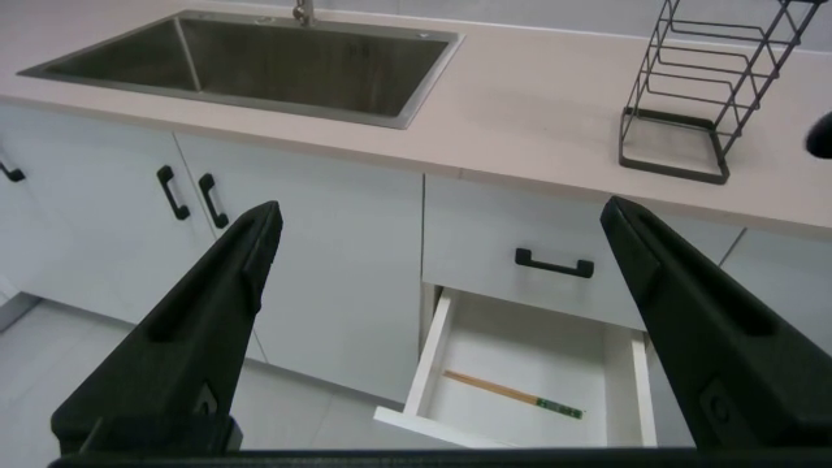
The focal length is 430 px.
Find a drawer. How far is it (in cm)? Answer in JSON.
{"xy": [564, 358], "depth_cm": 79.1}
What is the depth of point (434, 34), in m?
0.89
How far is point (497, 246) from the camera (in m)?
0.60
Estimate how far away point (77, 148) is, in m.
0.71
